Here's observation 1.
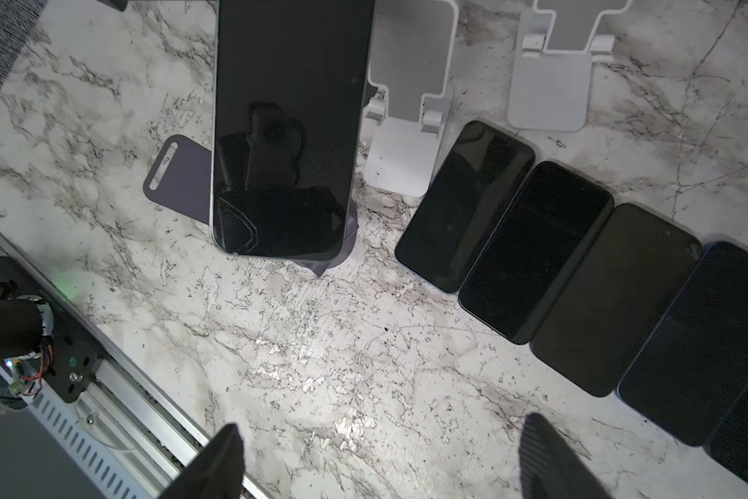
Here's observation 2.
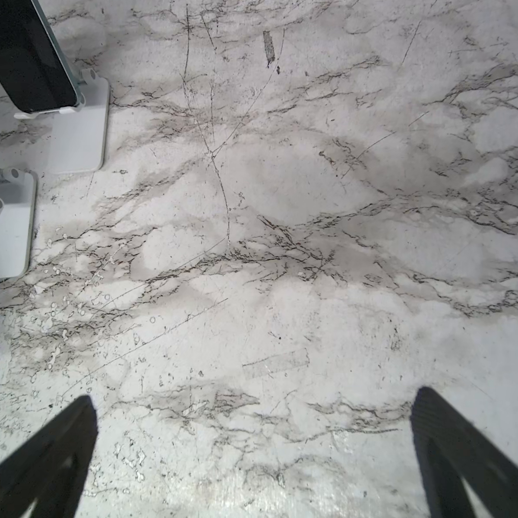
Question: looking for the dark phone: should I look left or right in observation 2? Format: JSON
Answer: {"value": "left"}

